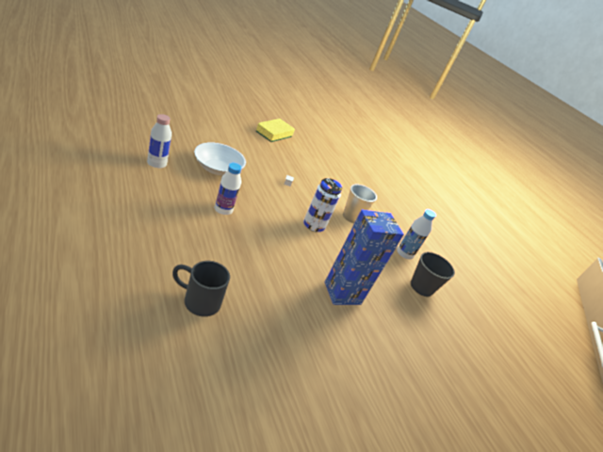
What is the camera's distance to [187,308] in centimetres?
81.0

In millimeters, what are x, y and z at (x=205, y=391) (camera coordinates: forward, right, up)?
(699, -153, -265)

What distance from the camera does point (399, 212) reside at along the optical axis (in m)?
1.348

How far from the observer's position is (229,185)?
1.010 metres

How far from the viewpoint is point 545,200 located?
182.5cm

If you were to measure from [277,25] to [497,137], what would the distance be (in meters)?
1.410

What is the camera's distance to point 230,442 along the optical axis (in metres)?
0.650

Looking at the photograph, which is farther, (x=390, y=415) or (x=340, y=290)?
(x=340, y=290)

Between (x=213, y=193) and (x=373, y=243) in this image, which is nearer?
(x=373, y=243)

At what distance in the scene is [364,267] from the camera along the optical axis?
88.4 cm

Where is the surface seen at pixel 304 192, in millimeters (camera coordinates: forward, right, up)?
(1258, 9, 96)

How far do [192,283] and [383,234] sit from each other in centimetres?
36.5

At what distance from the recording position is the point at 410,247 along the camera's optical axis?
1.144 meters

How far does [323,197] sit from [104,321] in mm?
552

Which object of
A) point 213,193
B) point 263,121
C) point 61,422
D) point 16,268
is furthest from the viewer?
point 263,121

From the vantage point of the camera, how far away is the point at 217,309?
0.815 meters

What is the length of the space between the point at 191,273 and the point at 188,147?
1.880 ft
